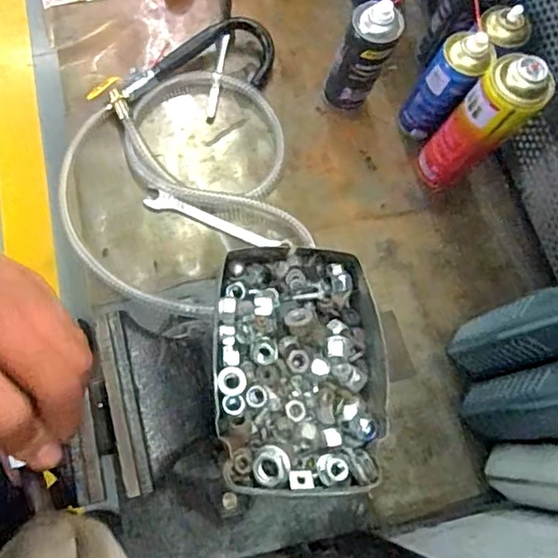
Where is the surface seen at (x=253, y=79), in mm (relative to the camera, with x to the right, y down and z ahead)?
(-40, -297, 844)

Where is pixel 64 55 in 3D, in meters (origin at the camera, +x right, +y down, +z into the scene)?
(-0.321, -0.335, 0.809)

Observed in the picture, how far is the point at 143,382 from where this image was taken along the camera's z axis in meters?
0.50

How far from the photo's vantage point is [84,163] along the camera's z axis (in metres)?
0.77

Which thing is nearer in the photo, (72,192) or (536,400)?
(536,400)

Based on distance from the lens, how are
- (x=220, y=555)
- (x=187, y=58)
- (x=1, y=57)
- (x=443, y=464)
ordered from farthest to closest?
(x=1, y=57), (x=187, y=58), (x=443, y=464), (x=220, y=555)

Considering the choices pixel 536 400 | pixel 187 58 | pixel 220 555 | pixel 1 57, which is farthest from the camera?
pixel 1 57

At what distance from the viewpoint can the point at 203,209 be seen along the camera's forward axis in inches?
30.77

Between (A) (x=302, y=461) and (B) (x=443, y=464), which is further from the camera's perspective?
(B) (x=443, y=464)

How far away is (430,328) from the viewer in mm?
789

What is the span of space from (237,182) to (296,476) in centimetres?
43.1

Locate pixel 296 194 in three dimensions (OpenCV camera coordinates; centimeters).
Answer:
(1.9, -12.1, 81.5)

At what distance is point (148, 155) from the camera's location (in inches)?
30.84

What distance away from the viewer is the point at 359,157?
848 millimetres

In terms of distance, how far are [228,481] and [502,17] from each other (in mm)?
643

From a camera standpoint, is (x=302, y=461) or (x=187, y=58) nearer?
(x=302, y=461)

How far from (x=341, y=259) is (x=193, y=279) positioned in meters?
0.29

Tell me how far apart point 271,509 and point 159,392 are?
0.26m

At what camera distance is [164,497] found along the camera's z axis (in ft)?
2.24

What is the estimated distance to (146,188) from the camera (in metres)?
0.77

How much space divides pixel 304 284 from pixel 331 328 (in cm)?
4.2

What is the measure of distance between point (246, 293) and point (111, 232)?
1.048ft

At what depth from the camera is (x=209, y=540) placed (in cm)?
67.8
